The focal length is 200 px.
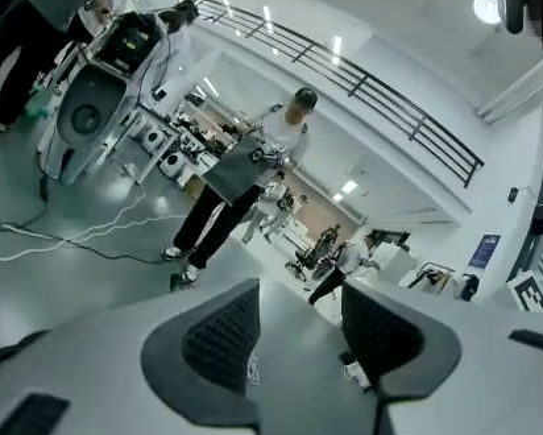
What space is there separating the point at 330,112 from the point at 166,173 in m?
2.77

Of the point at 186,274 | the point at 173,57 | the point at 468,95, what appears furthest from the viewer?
the point at 468,95

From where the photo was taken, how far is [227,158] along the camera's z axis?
1302 mm

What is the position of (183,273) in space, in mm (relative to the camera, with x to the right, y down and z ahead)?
(-680, 443, 1538)

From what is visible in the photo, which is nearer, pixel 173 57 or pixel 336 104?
pixel 173 57

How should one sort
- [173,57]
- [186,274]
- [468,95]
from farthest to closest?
[468,95] > [186,274] > [173,57]

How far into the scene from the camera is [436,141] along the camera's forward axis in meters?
2.59

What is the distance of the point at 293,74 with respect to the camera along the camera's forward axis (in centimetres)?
279.9

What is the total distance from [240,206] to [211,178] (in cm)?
29.6

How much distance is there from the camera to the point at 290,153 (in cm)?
150.7

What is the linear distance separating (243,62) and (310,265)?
4886 mm

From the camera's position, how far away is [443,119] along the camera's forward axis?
8.318ft

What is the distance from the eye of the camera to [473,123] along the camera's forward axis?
2406mm

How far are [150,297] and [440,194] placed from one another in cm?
360.5

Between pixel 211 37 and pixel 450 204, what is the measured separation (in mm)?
5613

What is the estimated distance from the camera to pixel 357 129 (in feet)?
8.72

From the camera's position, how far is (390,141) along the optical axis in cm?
250.3

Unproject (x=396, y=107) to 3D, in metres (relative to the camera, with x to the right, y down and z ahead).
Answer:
(2.180, -1.909, 2.745)

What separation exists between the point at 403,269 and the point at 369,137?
2.26 metres

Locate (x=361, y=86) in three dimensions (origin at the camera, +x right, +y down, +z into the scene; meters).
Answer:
(1.588, -2.345, 2.857)

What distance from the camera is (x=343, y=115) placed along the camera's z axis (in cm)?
269.9

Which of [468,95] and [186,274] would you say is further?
[468,95]
